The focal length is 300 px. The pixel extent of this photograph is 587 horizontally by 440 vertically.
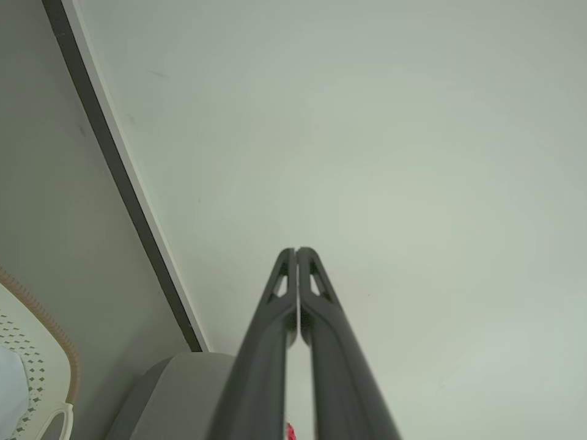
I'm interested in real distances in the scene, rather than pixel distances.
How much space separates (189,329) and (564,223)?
1069mm

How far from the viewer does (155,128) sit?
2.155 feet

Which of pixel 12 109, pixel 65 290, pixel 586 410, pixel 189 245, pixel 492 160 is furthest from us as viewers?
pixel 586 410

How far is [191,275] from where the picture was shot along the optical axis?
84.1 cm

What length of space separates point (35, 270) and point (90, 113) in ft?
1.16

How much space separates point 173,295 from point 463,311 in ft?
2.77

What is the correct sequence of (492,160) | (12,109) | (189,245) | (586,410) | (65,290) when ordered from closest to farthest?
(12,109) < (65,290) < (492,160) < (189,245) < (586,410)

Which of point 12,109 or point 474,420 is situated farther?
point 474,420

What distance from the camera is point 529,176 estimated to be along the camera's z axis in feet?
2.13

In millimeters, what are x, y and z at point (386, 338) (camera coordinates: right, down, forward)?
(288, 365, 901)

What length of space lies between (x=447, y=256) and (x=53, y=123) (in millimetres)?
925

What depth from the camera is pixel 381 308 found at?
849 mm

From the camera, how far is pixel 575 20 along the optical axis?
0.52m

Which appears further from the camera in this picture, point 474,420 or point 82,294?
point 474,420

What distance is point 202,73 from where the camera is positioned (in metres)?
0.60

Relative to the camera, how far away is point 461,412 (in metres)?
1.06

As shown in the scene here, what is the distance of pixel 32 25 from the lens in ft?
1.75

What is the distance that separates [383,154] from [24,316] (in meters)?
0.67

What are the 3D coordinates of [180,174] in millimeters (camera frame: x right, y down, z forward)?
(-267, -107, 703)

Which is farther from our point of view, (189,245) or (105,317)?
(189,245)

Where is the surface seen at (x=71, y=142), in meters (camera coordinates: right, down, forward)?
(-0.459, -0.162, 0.606)

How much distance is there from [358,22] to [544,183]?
530 mm

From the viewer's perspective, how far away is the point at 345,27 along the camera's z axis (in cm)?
55.1
